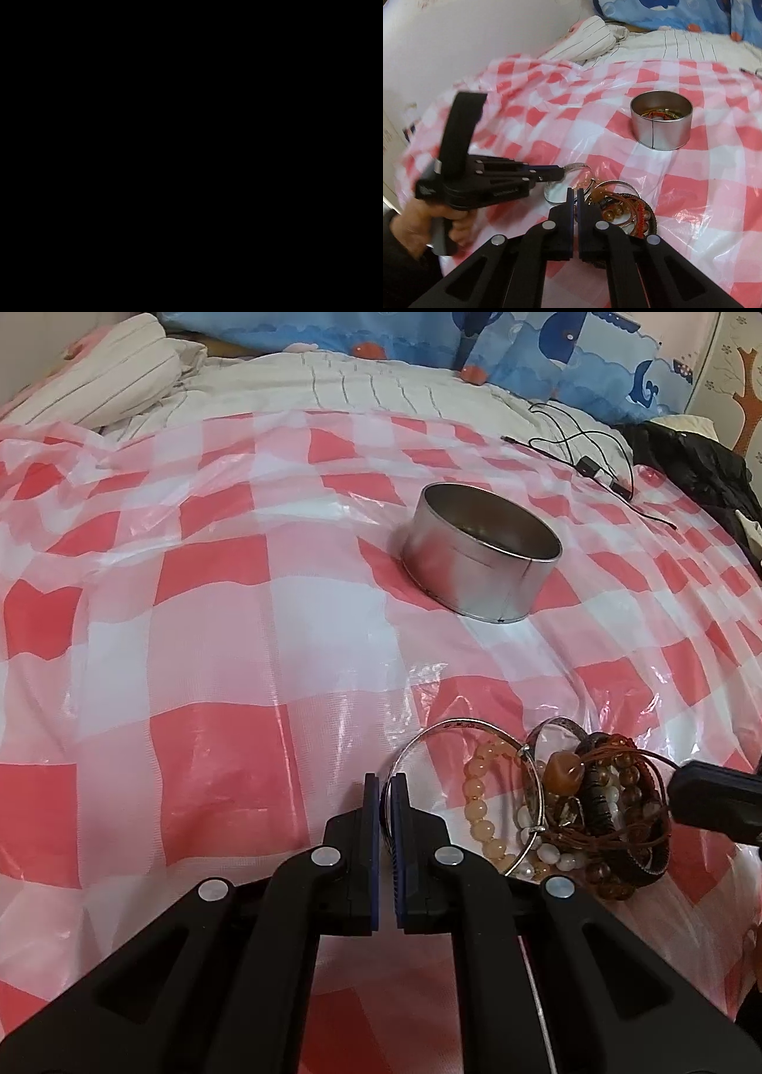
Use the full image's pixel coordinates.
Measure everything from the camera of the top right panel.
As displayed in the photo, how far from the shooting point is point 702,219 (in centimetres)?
11.2

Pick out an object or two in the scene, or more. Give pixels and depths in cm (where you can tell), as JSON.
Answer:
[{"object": "white wall", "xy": [443, 42]}, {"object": "round metal tin", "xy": [661, 132], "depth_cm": 18.9}]

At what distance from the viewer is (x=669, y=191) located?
15.3 cm

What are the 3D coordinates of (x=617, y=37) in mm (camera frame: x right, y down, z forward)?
(247, -645, 705)

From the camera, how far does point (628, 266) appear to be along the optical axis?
0.05 m

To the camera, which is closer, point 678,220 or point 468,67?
point 678,220

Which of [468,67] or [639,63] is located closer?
[639,63]

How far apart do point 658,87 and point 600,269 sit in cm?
34.7

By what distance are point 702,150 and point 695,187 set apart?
66 millimetres

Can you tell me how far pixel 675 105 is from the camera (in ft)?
0.72

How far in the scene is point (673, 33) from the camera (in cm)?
52.3

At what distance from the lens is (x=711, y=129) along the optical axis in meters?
0.17

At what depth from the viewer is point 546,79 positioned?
1.706 feet

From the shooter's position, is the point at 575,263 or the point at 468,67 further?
the point at 468,67

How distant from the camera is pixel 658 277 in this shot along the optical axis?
0.04 metres

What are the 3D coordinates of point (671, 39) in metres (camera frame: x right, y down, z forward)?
(0.451, -0.525, 0.499)

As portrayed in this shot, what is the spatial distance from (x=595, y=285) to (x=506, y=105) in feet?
1.60

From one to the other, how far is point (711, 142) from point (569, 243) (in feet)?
0.72
